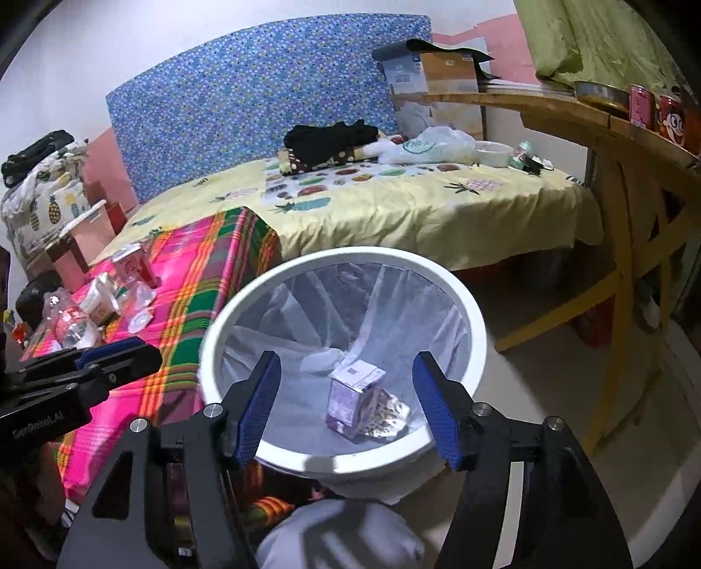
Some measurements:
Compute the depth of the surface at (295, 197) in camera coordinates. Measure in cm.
76.4 cm
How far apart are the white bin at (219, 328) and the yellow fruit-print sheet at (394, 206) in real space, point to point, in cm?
49.9 cm
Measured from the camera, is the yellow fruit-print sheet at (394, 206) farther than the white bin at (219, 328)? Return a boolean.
True
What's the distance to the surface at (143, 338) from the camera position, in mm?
247 mm
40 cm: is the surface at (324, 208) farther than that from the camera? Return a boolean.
True
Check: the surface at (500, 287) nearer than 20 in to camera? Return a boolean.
False
